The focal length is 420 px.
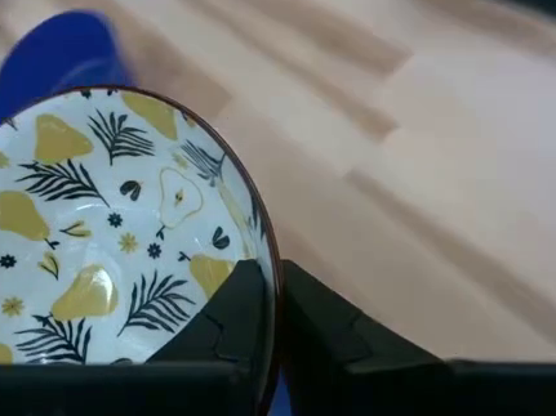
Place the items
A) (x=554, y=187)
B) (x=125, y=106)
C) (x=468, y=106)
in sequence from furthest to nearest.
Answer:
(x=468, y=106)
(x=554, y=187)
(x=125, y=106)

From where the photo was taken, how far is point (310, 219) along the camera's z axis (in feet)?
0.808

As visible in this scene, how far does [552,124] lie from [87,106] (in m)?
0.224

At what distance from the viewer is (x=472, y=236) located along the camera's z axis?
22.0cm

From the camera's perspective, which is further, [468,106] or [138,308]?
[468,106]

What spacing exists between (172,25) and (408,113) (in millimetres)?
207

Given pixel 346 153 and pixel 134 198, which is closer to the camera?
pixel 134 198

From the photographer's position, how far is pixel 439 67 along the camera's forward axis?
0.843ft

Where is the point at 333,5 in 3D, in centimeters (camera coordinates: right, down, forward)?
(3.8, -14.1, 29.5)

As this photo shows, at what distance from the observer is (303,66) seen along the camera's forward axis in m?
0.285

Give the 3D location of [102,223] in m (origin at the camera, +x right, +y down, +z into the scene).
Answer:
(-0.063, 0.006, 0.145)

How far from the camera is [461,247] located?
21.9cm

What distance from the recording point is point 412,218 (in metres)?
0.231

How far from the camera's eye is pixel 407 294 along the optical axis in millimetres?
219

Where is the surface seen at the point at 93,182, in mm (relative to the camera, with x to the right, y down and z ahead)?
(-65, -9, 141)

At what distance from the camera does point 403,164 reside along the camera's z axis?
24.3 cm

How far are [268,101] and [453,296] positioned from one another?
163 millimetres

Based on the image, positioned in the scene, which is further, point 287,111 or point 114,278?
point 287,111

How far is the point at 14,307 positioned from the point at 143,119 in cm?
8.2

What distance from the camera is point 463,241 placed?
0.722ft

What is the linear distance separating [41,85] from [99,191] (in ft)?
0.838

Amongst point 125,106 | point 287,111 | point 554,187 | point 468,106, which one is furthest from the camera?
point 287,111

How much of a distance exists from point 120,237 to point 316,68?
0.190 meters
